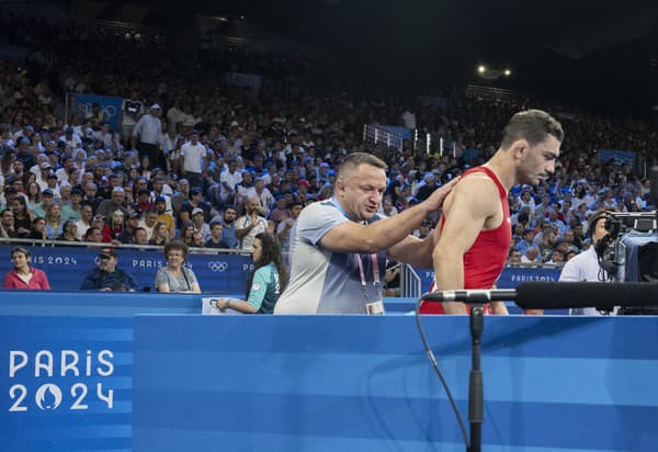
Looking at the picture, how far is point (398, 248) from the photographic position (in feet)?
12.5

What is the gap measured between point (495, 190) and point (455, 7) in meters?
25.2

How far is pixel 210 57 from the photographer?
24578 millimetres

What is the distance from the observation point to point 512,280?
12484mm

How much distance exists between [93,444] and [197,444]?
9.62ft

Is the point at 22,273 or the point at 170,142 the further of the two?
the point at 170,142

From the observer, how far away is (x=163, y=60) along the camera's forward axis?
2311cm

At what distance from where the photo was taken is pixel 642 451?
2.22m

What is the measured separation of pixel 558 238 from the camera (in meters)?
15.0

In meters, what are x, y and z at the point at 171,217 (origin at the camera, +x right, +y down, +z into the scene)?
(-2.32, -0.12, 12.52)

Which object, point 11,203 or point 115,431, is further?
point 11,203

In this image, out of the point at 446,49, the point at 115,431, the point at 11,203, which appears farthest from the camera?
the point at 446,49

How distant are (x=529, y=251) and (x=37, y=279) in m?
7.98

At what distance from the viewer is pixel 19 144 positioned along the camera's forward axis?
13.6 meters

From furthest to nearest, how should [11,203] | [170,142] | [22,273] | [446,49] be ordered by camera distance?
[446,49], [170,142], [11,203], [22,273]

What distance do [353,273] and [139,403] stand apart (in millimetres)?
1063

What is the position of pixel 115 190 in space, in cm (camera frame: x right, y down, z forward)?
(-302, -50, 1200)

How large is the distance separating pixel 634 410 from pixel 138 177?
12.1m

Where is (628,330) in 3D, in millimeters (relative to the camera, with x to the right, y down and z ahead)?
(794, 277, 2246)

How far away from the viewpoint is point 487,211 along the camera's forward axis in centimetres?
327

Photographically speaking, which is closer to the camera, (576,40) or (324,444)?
(324,444)

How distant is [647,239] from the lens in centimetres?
281

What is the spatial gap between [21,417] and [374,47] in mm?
25427
